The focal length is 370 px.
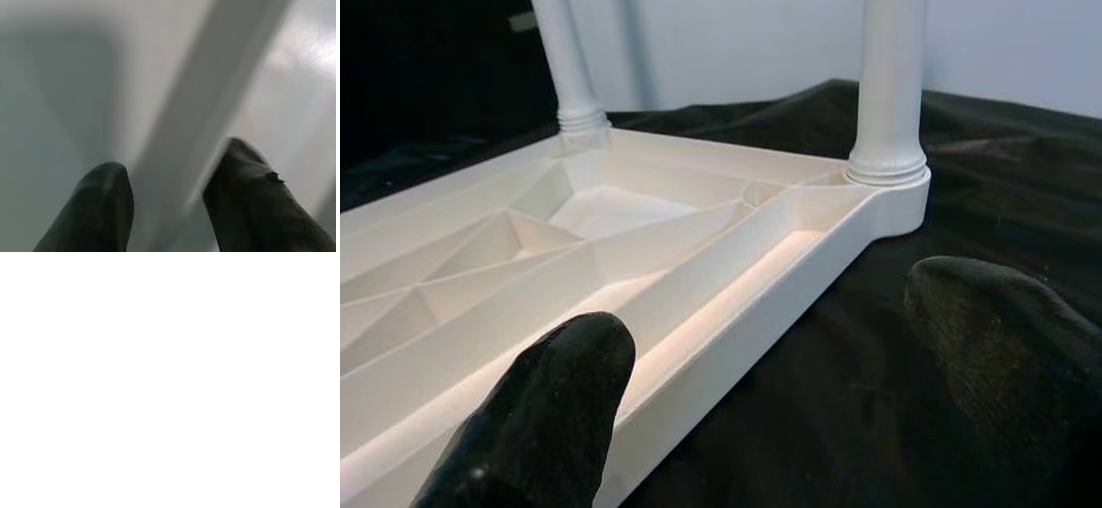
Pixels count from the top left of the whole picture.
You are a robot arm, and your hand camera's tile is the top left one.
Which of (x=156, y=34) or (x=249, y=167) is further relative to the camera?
(x=156, y=34)

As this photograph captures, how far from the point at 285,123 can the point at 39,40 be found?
0.275ft

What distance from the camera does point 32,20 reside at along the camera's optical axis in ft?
0.41

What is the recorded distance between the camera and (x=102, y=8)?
113 mm

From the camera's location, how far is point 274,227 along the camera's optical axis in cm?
6.8

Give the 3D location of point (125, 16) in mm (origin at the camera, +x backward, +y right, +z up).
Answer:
(-112, -13, 33)

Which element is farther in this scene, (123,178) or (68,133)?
(68,133)

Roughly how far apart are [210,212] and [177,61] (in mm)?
45

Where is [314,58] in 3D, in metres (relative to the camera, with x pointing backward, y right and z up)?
(-0.096, 0.036, 0.016)

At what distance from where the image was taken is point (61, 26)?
12.0 cm

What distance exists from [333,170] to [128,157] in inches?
2.18

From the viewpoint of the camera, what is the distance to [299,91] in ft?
0.32

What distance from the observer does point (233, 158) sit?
0.09 m

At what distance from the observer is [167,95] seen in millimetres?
110

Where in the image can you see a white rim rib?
[223,83]

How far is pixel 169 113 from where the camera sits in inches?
4.34

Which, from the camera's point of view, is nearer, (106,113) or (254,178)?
(254,178)

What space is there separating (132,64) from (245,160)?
0.150 feet
